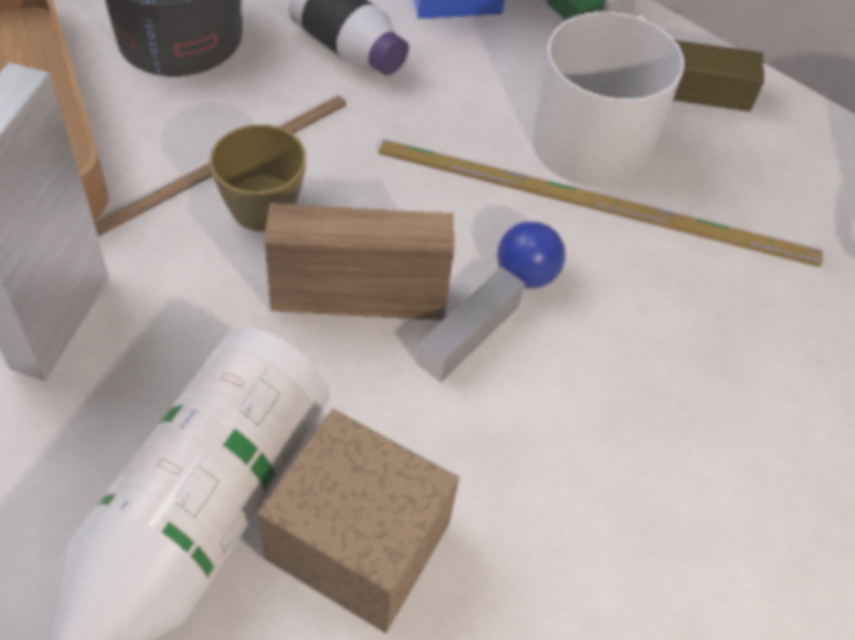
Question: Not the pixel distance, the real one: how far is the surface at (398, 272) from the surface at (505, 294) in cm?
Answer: 7.0

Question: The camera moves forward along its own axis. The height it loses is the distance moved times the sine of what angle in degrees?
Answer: 55

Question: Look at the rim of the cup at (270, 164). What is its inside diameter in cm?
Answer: 5.8

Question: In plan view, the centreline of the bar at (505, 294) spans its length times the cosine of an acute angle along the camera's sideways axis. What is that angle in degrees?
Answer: 50

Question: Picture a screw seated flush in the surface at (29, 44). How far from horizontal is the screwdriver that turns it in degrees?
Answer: 90

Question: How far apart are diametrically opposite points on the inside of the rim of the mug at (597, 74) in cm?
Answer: 8.4

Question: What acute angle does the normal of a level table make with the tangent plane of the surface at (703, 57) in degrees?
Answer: 90

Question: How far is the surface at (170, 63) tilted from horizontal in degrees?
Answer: 87

